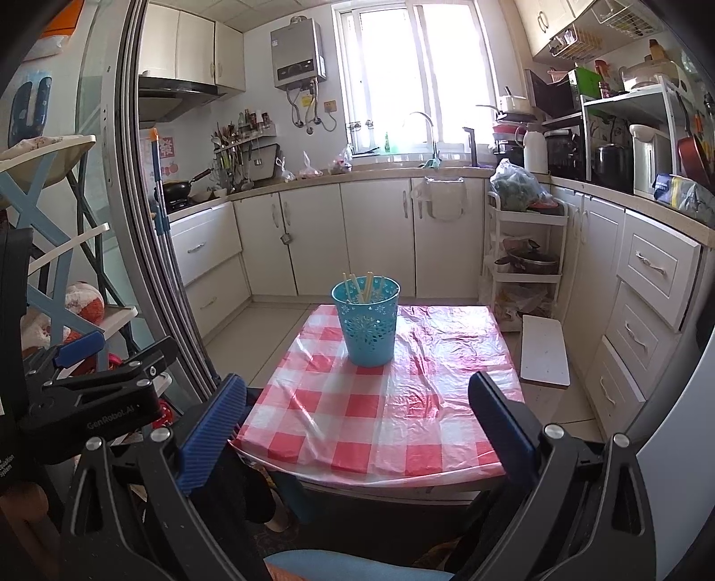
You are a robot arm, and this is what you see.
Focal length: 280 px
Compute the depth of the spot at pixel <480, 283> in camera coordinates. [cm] Somewhere near 136.0cm.
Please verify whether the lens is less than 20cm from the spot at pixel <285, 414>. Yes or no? no
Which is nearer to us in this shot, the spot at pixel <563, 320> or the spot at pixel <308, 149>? That's the spot at pixel <563, 320>.
